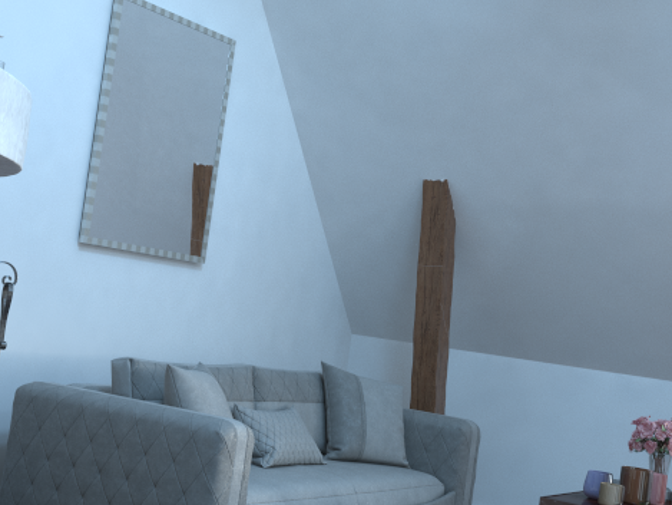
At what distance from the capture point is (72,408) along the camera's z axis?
5.04 m

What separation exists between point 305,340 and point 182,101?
1.92 m

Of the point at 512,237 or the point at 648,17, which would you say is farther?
the point at 512,237

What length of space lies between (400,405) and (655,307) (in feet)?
4.77

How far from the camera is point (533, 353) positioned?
24.5ft

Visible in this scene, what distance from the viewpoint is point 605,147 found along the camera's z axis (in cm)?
642

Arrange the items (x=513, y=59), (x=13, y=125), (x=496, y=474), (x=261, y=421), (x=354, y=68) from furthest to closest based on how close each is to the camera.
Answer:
(x=496, y=474) → (x=354, y=68) → (x=513, y=59) → (x=261, y=421) → (x=13, y=125)

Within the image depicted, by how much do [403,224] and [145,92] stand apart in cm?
193

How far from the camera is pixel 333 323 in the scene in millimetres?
7883

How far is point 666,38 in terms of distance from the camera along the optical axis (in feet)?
19.4

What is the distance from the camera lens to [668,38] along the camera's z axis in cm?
592

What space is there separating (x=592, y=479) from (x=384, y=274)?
9.33ft

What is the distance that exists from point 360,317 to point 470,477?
161cm

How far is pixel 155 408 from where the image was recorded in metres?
4.91

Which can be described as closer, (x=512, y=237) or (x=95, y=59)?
(x=95, y=59)

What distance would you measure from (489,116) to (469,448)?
171cm

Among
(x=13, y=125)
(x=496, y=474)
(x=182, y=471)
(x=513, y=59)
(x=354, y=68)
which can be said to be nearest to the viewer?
(x=13, y=125)

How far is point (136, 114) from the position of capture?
601cm

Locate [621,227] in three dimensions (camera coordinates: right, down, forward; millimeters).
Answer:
(1461, -130, 6652)

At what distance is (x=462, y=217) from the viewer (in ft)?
23.3

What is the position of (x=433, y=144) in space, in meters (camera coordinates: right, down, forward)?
(0.52, -0.59, 6.91)

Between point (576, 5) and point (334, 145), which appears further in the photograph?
point (334, 145)

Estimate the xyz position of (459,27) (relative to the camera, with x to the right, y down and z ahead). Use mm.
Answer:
(614, -1124, 6404)
